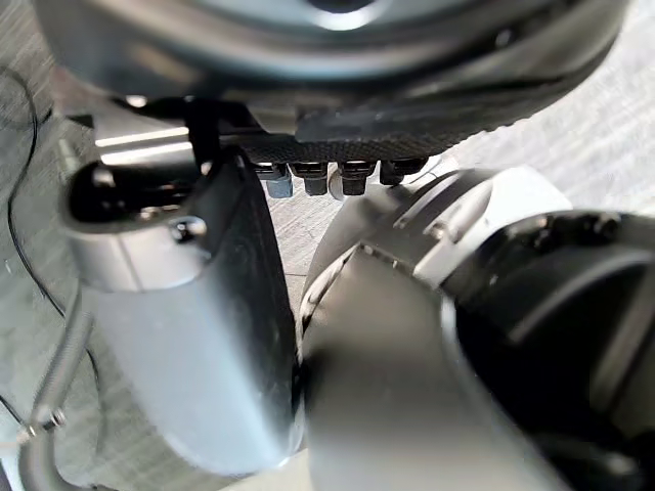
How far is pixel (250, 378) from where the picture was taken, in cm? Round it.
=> 6 cm.
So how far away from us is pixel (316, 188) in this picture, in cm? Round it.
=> 14 cm.
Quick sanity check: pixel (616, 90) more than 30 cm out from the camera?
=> Yes.
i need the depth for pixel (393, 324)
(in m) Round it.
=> 0.07 m.
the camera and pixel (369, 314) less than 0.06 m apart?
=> No.
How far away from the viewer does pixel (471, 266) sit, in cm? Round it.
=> 8 cm.
